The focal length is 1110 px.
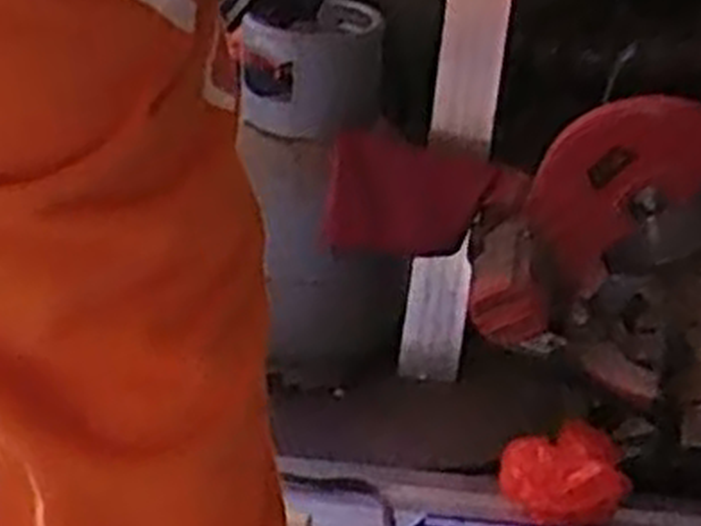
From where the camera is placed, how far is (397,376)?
1.673 meters

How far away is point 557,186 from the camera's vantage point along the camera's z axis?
4.864ft

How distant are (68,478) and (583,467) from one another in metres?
1.023

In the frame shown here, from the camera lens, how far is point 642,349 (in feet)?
4.809

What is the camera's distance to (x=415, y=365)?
1673 millimetres

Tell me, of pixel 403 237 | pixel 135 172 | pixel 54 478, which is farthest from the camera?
pixel 403 237

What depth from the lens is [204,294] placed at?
34.1 centimetres

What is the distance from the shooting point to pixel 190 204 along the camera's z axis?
1.068ft

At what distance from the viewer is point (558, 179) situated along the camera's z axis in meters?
1.486

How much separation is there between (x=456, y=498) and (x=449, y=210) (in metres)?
0.380

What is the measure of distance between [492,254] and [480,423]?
0.297 metres

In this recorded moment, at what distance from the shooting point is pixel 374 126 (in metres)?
1.545

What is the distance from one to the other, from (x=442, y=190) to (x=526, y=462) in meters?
0.388

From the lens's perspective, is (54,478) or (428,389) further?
(428,389)

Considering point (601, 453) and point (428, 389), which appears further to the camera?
point (428, 389)

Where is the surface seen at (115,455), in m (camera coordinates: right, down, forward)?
(-0.073, 0.059, 0.343)

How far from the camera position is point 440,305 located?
1.654 m

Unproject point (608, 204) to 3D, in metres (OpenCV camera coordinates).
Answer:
(0.330, -0.074, 1.427)

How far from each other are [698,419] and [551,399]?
25.6cm

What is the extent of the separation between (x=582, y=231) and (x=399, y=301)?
31.9 cm

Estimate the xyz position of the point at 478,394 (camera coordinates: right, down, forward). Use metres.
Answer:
(0.187, 0.192, 1.632)

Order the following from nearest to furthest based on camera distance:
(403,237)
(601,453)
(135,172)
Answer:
(135,172) < (601,453) < (403,237)
